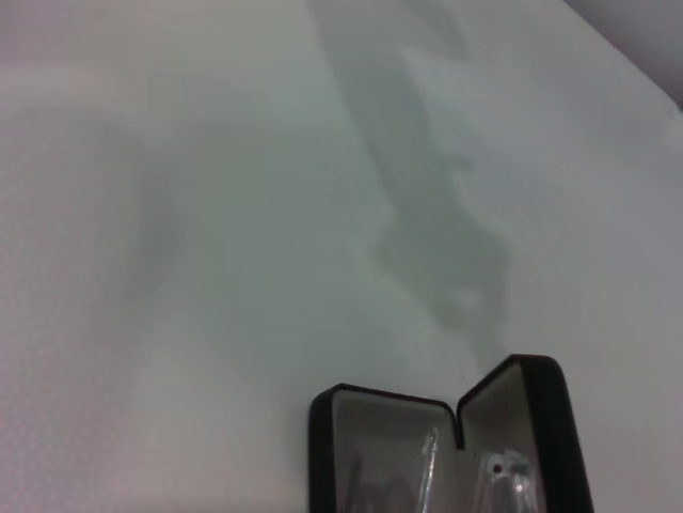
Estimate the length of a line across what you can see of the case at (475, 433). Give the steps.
Physical size ~ 9.6 cm
Endpoints: (308, 433), (576, 433)
Size in pixels = 576 - 308 = 268 px
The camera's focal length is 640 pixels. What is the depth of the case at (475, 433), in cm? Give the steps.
Depth = focal length * physical size / size in pixels = 640 * 9.6 / 268 = 22.9 cm
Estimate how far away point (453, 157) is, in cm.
39.6
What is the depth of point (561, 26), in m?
0.588
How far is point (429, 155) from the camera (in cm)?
38.2
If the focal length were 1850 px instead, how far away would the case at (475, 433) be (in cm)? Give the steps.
Depth = focal length * physical size / size in pixels = 1850 * 9.6 / 268 = 66.3 cm
